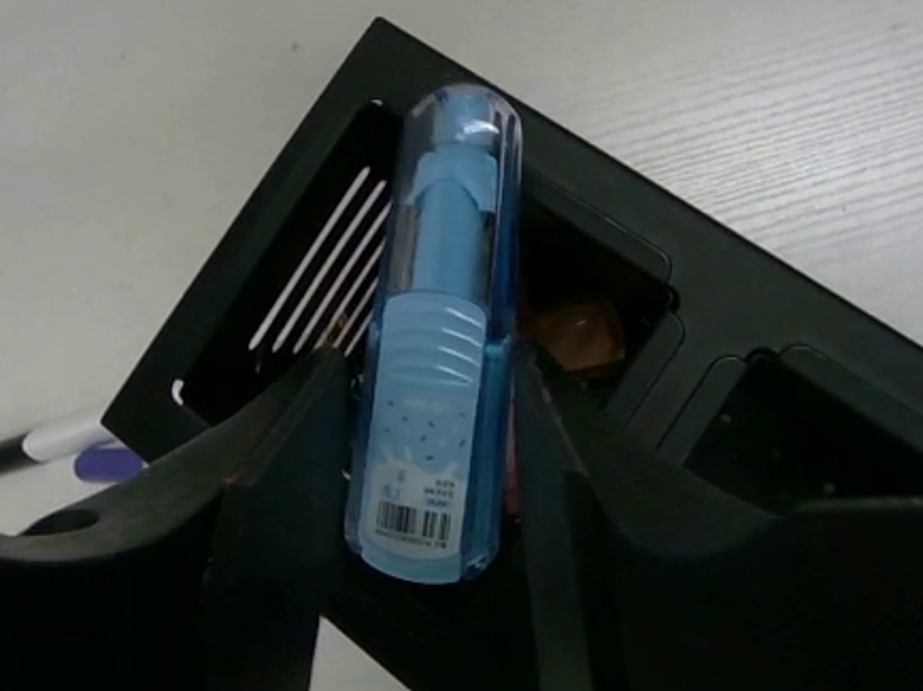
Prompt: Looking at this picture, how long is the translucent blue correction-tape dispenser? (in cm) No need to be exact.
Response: 8 centimeters

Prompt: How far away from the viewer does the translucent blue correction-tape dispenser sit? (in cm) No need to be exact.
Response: 14 centimeters

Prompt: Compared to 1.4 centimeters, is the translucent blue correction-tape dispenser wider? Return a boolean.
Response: true

